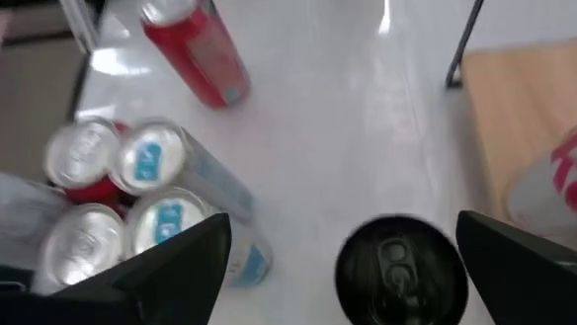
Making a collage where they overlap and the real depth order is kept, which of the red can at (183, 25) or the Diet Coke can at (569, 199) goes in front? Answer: the Diet Coke can
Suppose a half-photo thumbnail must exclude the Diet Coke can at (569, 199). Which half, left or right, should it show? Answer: left
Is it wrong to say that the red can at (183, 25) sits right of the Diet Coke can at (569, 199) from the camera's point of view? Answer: yes
